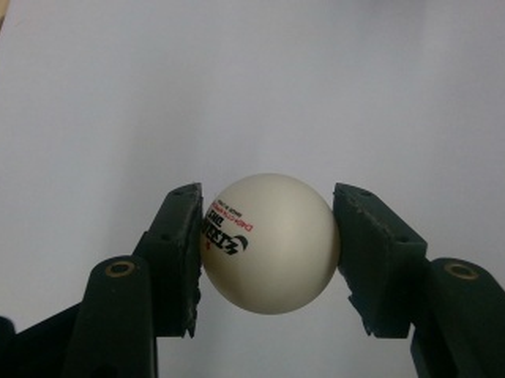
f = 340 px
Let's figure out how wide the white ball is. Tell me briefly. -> 3.3 cm, roughly.
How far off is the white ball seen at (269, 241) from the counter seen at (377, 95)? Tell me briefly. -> Around 23.3 cm.
